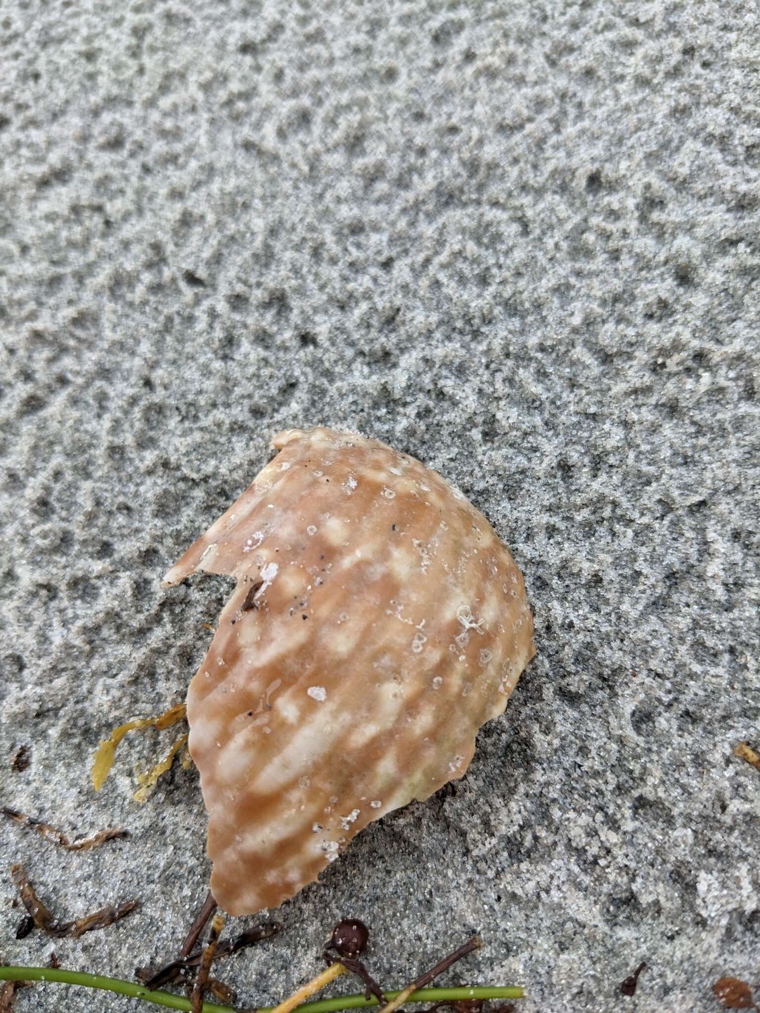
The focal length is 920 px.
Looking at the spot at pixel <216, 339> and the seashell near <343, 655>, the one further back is the spot at pixel <216, 339>.
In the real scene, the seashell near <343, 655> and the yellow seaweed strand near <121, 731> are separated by 0.047m, point to point.
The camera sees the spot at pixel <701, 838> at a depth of 0.134m.
